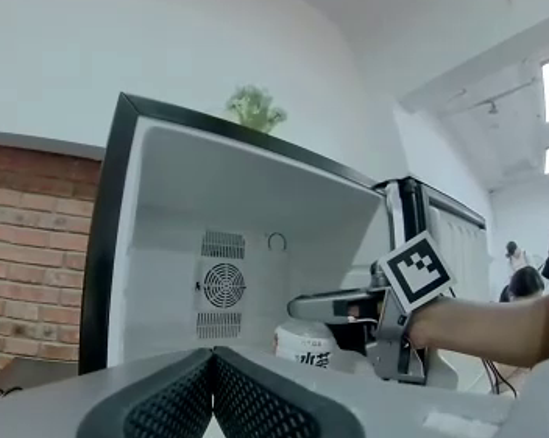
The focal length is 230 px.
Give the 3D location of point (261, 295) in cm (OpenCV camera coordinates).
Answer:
(-2.4, 15.6, 46.8)

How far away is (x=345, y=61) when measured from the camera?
160.8 centimetres

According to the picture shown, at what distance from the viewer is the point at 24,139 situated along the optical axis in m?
0.44

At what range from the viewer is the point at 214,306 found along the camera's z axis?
15.85 inches

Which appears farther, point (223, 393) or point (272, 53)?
point (272, 53)

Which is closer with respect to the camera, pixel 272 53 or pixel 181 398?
pixel 181 398

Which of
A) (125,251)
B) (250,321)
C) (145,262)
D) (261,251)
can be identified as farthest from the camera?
(261,251)

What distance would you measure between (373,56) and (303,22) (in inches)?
22.12

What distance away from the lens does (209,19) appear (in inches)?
37.02

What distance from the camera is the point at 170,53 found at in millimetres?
774

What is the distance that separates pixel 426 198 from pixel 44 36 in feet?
4.08

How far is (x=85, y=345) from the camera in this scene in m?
0.12

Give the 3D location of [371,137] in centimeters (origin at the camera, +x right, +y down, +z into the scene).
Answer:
(61.0, -49.3, 142.6)

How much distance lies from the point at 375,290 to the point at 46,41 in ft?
3.91

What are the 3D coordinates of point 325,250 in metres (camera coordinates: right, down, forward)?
(0.100, 0.061, 0.470)

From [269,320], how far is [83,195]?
0.69m

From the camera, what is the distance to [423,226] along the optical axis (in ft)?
1.16

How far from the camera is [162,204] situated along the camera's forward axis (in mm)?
348

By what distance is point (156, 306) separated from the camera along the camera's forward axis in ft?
1.12

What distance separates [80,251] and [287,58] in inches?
53.54

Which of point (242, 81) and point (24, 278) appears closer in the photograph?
point (24, 278)

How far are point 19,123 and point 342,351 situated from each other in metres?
0.97

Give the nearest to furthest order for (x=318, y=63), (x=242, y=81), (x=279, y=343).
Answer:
1. (x=279, y=343)
2. (x=242, y=81)
3. (x=318, y=63)
